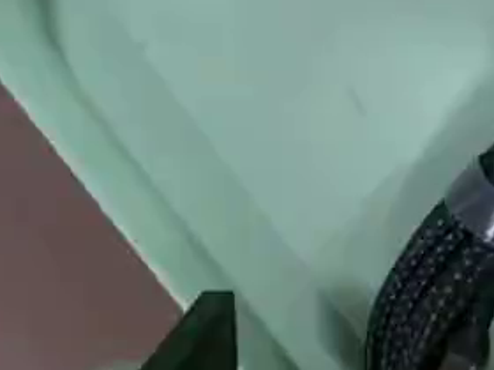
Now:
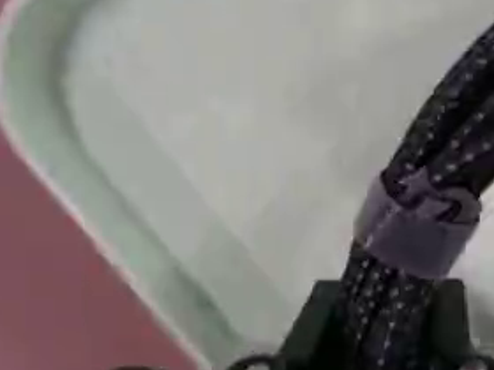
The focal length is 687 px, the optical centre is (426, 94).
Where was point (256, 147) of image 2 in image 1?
[269, 85]
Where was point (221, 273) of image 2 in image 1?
[219, 222]
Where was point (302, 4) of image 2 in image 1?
out of view
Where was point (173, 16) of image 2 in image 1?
out of view
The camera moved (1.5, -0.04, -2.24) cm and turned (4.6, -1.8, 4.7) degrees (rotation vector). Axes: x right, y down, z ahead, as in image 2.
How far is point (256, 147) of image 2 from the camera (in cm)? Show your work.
Match in image 1: (269, 85)
Lens distortion: small
With the camera's turn undone = (269, 85) rotated by (-4.6, 1.8, -4.7) degrees = (293, 152)
Parallax in x = 293 - 256 = 37 px
Pixels from centre = 293 - 426 = -133 px
Depth = (focal length × move right - pixels from centre × move ahead) / parallax = (687 × 1.5 - (-133) × (-2.24)) / 37 = (1030.5 - 297.92) / 37 = 732.58 / 37 = 19.8 cm
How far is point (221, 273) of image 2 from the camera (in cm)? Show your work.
Match in image 1: (219, 222)
Lens distortion: small
With the camera's turn undone = (219, 222) rotated by (-4.6, 1.8, -4.7) degrees = (252, 295)
Parallax in x = 252 - 221 = 31 px
Pixels from centre = 252 - 426 = -174 px
Depth = (focal length × move right - pixels from centre × move ahead) / parallax = (687 × 1.5 - (-174) × (-2.24)) / 31 = (1030.5 - 389.76) / 31 = 640.74 / 31 = 20.7 cm
